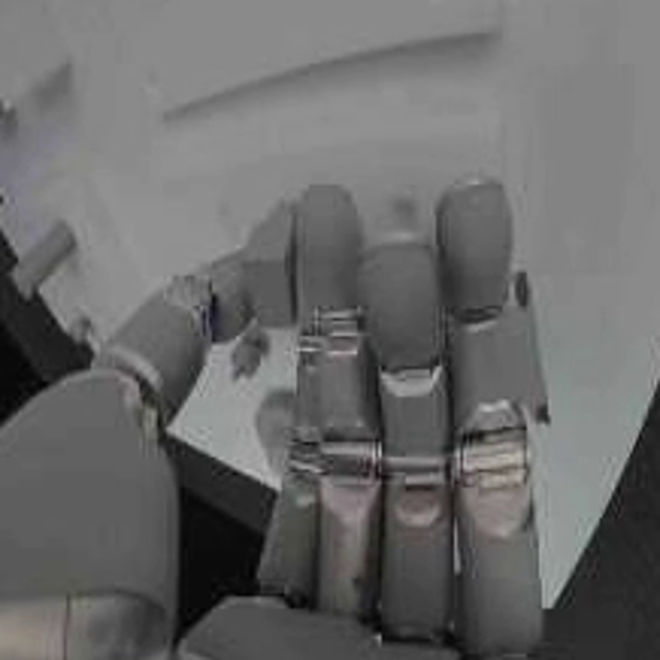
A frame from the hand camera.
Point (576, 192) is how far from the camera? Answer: 9.2 centimeters
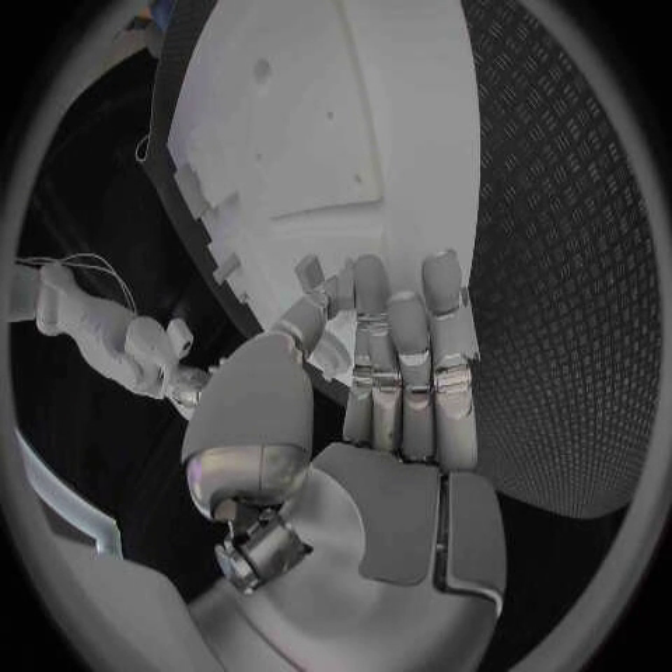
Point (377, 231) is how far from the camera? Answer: 10.4 centimeters
